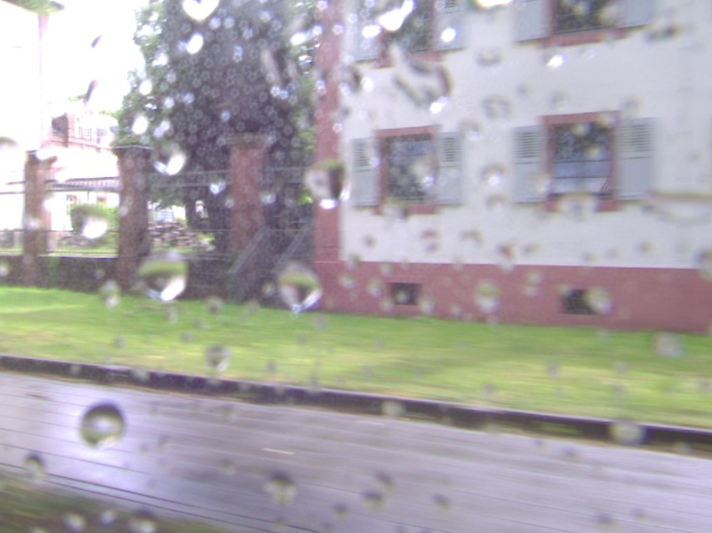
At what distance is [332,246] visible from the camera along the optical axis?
1596 centimetres

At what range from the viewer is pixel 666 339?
11251 millimetres

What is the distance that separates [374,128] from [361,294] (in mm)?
3340

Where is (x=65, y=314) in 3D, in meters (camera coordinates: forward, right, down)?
(12.25, -5.06, 0.81)

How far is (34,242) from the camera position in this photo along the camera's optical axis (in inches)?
752

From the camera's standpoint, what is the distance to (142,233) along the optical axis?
1795cm

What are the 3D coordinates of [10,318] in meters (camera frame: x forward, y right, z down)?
(10.89, -5.39, 0.80)

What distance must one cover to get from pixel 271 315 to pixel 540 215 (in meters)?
5.31

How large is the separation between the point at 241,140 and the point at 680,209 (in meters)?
8.56

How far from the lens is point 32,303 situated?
13.5 metres

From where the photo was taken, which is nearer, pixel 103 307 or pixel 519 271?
pixel 103 307

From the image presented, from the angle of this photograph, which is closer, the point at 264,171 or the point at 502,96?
the point at 502,96

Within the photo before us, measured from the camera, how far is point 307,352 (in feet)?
27.5

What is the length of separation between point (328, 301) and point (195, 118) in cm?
522

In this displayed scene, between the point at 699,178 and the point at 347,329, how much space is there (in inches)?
268

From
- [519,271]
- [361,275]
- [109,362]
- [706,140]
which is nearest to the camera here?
[109,362]

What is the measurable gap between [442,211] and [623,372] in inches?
306

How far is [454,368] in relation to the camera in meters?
7.62

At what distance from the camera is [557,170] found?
47.8 ft

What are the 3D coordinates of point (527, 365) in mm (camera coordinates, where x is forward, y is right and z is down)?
(7791, 1649, 944)

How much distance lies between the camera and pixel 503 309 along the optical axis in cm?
1468

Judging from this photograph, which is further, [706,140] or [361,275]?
[361,275]

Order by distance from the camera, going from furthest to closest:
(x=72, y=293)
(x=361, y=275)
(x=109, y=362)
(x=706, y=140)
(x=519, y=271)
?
(x=72, y=293), (x=361, y=275), (x=519, y=271), (x=706, y=140), (x=109, y=362)
